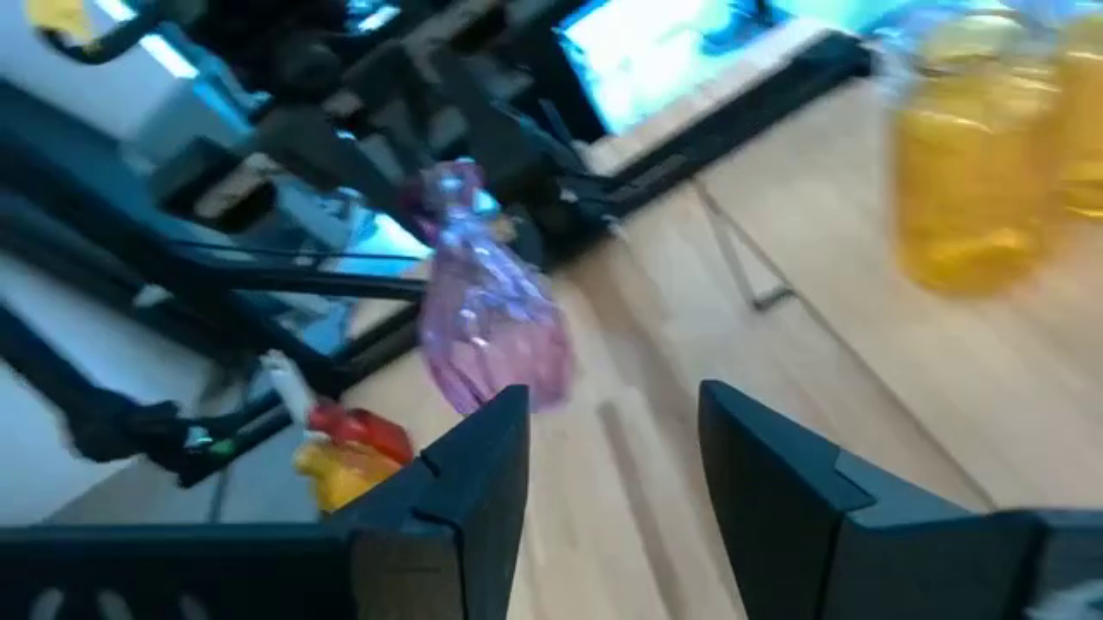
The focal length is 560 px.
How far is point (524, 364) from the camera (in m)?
0.239
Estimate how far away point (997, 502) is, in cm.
20.3
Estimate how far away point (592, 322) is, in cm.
58.4
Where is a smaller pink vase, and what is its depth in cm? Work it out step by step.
Position in the image: (495, 343)
Opposite edges: (424, 304), (539, 273)
Apparent span = sqrt((539 - 424)^2 + (304 - 273)^2) = 119 px
Actual span: about 5.1 cm
Distance from the camera = focal length * actual span / apparent span = 560 * 5.1 / 119 = 24.0 cm
